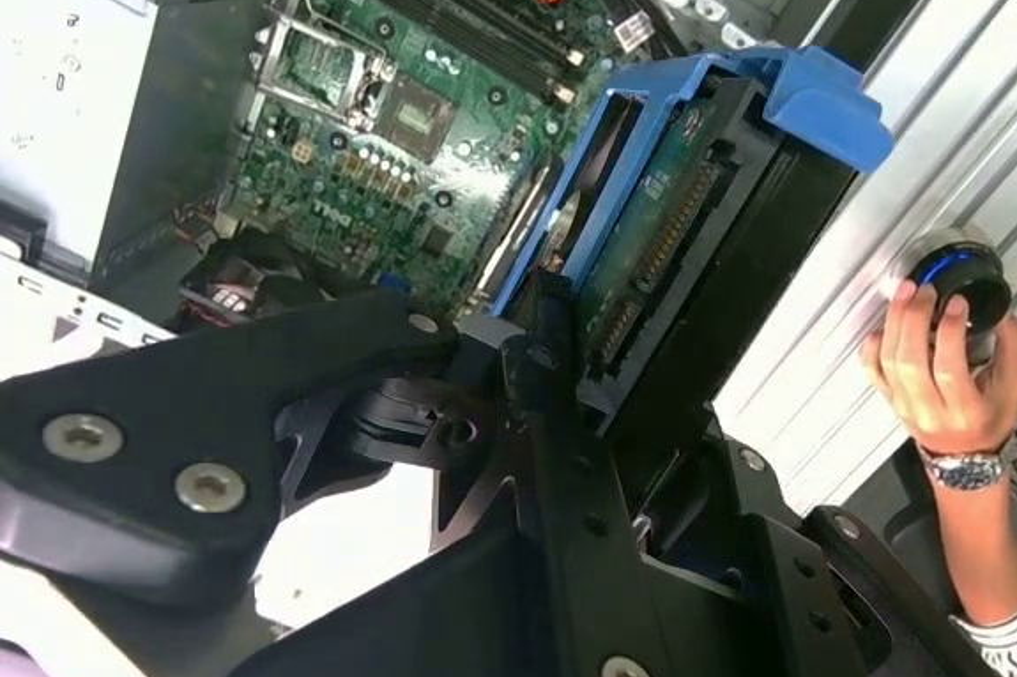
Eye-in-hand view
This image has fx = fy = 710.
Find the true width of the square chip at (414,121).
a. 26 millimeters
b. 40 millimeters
b
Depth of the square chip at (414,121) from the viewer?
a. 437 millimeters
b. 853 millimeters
a
